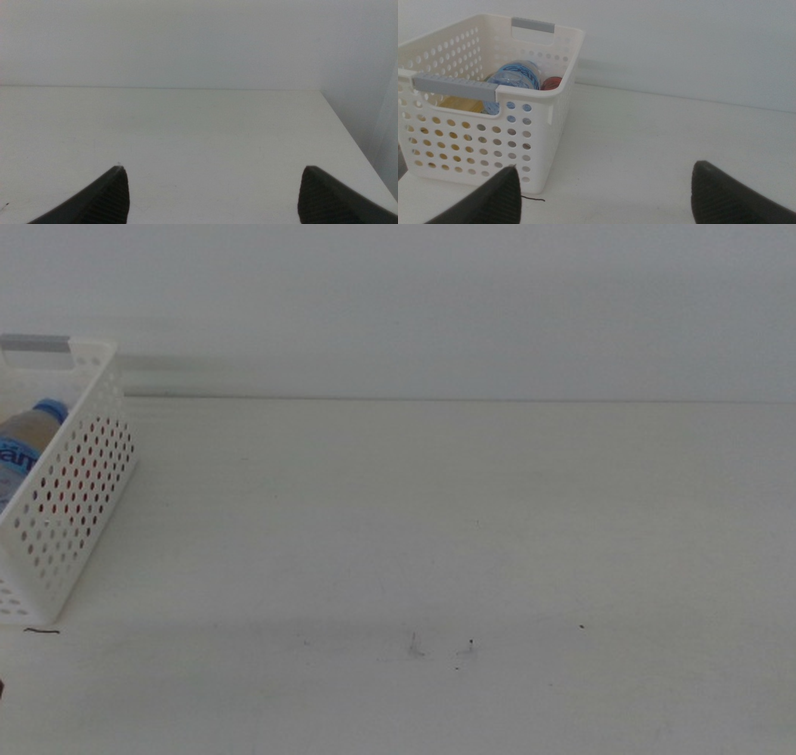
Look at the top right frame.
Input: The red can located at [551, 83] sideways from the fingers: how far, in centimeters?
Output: Left by 8.1 centimeters.
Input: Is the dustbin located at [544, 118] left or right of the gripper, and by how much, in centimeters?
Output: Left by 5.4 centimeters.
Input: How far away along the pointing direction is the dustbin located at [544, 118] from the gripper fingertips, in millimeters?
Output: 146 millimeters.
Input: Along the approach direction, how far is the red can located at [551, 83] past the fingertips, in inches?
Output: 14.5 inches.
